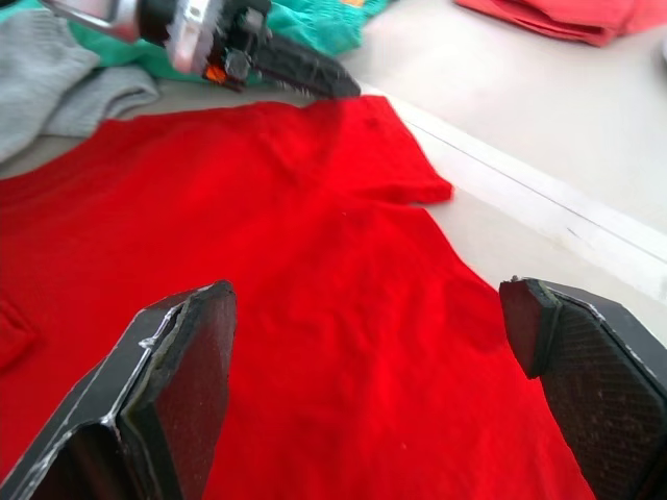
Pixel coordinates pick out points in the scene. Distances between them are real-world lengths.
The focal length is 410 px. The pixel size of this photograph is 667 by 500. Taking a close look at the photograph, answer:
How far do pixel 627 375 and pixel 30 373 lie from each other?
0.669ft

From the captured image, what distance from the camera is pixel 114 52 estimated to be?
0.29 meters

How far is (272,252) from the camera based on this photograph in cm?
20.7

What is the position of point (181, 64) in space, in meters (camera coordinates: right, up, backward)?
(-0.093, 0.113, -0.249)

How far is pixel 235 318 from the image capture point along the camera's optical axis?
0.10 metres

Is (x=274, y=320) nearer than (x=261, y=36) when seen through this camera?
Yes

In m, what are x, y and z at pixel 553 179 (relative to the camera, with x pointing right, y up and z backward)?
(0.135, 0.042, -0.248)

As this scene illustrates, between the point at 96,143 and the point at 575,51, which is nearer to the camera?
the point at 96,143

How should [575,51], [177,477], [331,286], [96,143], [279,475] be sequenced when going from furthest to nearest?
[575,51] → [96,143] → [331,286] → [279,475] → [177,477]

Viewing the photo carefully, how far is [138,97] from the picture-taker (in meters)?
0.29

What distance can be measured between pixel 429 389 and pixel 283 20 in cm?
27.5

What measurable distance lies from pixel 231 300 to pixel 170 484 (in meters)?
0.04

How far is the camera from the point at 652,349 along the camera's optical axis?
2.48 inches

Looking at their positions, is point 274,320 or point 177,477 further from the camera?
point 274,320

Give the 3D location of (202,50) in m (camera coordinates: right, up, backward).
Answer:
(-0.080, 0.121, -0.248)

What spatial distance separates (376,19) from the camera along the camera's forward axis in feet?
1.24

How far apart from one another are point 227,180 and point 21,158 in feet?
0.46

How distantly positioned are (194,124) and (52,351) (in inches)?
6.41

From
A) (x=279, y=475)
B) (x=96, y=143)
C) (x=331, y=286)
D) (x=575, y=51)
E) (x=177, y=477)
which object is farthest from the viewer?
(x=575, y=51)

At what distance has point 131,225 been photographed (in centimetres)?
21.7

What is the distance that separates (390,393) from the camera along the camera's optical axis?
16.2cm

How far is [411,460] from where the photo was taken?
147mm

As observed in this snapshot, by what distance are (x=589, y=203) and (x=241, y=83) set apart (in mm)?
235
